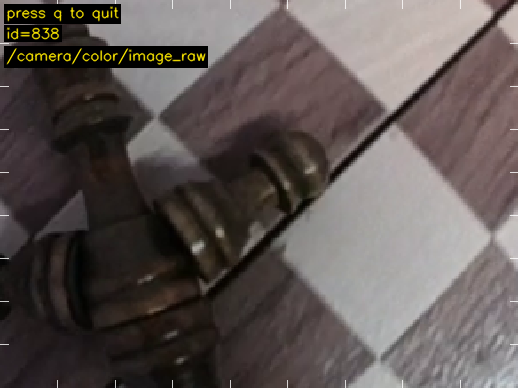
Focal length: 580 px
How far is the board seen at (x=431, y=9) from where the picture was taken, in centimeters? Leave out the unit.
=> 10.4
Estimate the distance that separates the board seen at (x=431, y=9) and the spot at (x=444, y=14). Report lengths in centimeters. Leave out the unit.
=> 0.3
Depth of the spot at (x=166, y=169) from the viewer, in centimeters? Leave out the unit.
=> 10.0
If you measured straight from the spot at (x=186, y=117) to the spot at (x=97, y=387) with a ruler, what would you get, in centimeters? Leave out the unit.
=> 5.0
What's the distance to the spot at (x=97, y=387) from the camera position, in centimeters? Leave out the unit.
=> 9.6
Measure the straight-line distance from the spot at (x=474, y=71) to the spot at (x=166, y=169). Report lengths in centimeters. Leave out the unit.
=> 6.0
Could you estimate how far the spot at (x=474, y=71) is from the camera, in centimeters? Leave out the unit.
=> 10.3
